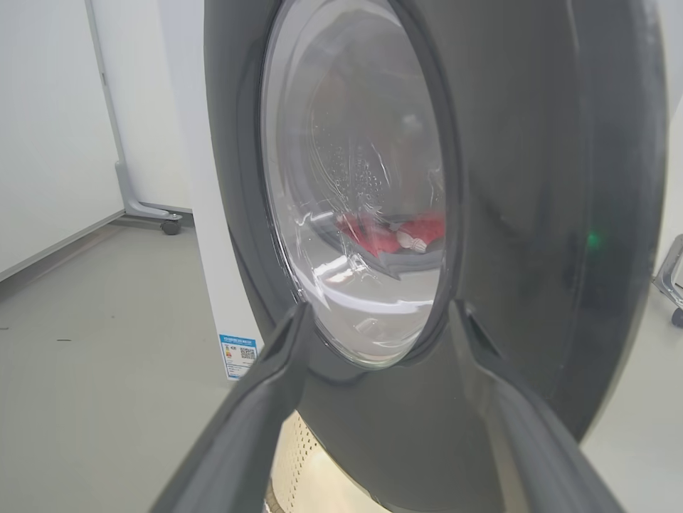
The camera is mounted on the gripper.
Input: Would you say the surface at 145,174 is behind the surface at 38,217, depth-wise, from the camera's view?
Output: Yes
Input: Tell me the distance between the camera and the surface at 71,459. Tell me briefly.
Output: Depth: 47.8 centimeters.
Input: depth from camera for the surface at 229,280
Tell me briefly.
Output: Estimated at 50.6 centimeters.
